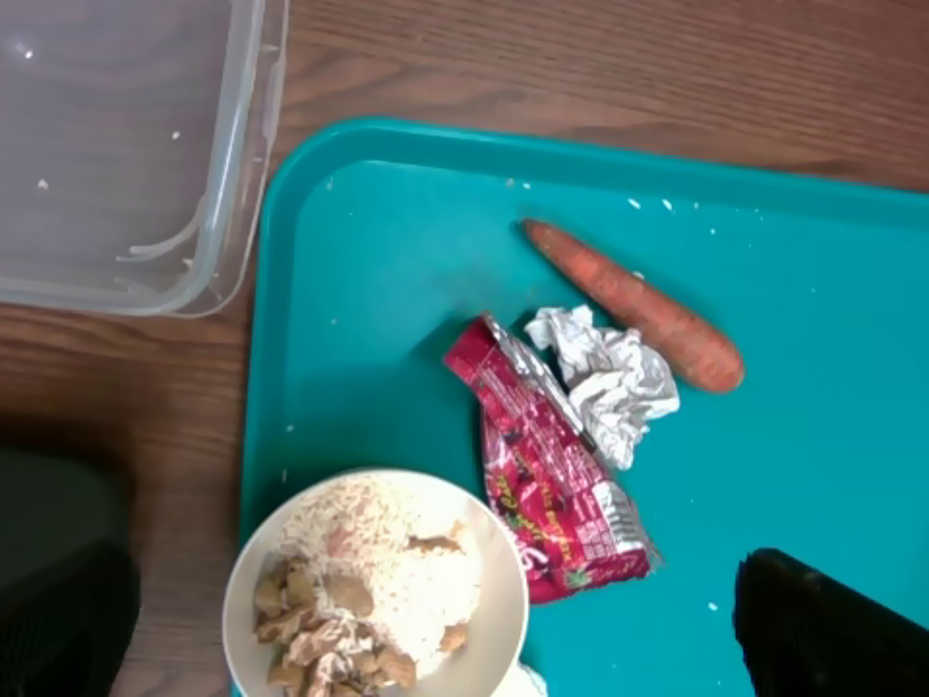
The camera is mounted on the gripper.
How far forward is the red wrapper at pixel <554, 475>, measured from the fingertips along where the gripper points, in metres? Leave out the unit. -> 0.147
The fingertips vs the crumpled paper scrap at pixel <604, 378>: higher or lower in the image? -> Lower.
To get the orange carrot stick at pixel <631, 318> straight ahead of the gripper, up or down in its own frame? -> down
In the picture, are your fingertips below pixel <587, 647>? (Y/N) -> N.
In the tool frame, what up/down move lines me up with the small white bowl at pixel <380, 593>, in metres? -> down: 0.138
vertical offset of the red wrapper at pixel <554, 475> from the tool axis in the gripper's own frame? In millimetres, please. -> down: 93
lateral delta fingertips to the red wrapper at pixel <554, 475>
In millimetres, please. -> right: 49
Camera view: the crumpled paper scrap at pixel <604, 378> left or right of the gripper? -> right
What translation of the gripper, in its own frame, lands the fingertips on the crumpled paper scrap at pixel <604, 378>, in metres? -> right: 0.069, down: 0.053, forward: 0.160
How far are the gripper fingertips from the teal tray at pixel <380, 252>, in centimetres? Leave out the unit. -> 20.1
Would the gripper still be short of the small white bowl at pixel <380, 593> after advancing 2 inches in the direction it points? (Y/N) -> Y.
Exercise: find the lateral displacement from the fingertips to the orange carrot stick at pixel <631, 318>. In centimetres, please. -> right: 8.6
